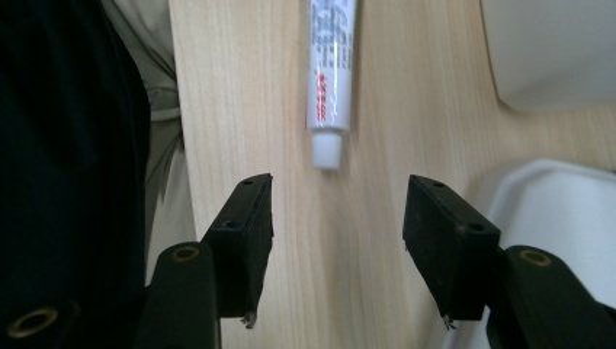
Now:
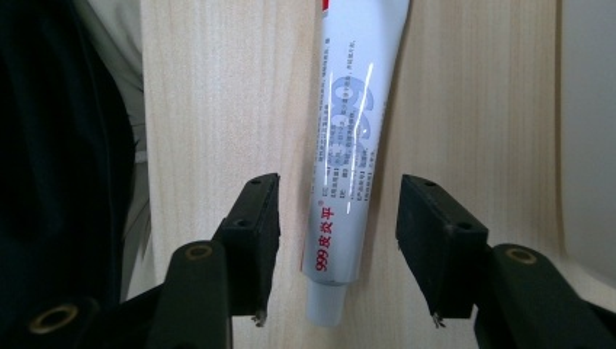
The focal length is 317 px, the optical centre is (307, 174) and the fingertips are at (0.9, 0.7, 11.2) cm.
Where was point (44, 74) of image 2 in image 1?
[74, 39]
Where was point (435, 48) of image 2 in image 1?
out of view
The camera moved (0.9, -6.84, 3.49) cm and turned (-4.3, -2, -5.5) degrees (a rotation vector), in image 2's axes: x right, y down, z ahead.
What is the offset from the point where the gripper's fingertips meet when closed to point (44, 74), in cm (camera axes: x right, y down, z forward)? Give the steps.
Match in image 1: (74, 39)
Lens distortion: small
With the camera's turn undone = (74, 39) rotated by (4.3, 2, 5.5) degrees = (97, -8)
Disparity in y = -8 - 74 = -82 px
Pixels from centre = -8 - 174 = -182 px
Depth = (focal length * move down - pixels from centre * move ahead) / disparity = (317 * (-6.84) - (-182) * 3.49) / (-82) = (-2168.28 - (-635.18)) / (-82) = -1533.1 / (-82) = 18.7 cm
Right of the camera: about -15.7 cm
Down from the camera: about -6.0 cm
Offset = (right, down, depth) - fingertips = (-15.7, -6.0, 18.7) - (0.9, 0.7, 11.2) = (-16.6, -6.7, 7.5) cm
Between the fingers? no
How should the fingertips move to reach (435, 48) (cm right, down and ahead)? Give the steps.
Match in image 1: out of view, so can't triangulate
Depth by eye: about 12.2 cm
Right of the camera = (x - centre x) * depth / focal length = (435 - 307) * 12.2 / 317 = 4.9 cm
Down from the camera = (y - centre y) * depth / focal length = (48 - 174) * 12.2 / 317 = -4.8 cm
Offset = (right, down, depth) - fingertips = (4.9, -4.8, 12.2) - (0.9, 0.7, 11.2) = (4.0, -5.5, 1.0) cm
Between the fingers? no
